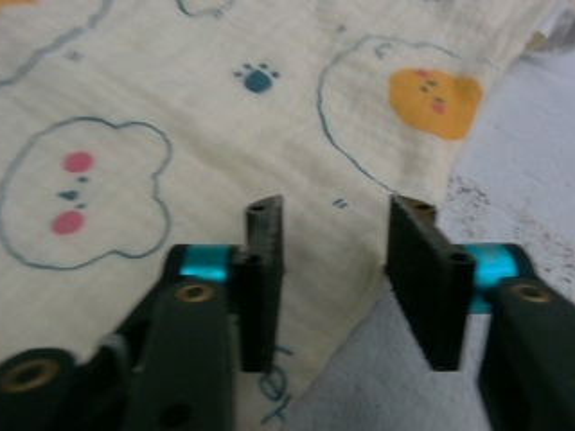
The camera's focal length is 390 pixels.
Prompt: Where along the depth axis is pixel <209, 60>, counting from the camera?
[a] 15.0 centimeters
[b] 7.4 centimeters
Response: a

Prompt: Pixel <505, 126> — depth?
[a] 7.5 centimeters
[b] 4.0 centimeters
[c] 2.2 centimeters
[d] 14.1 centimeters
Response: d

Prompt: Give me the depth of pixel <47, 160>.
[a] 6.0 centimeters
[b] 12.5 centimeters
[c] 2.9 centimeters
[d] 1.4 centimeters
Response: b

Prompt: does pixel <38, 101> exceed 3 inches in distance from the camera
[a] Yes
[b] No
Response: a

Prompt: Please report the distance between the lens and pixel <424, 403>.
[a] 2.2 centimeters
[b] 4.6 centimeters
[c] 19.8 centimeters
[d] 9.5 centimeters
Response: d

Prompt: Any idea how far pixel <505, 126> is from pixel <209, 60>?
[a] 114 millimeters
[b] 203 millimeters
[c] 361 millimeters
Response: a

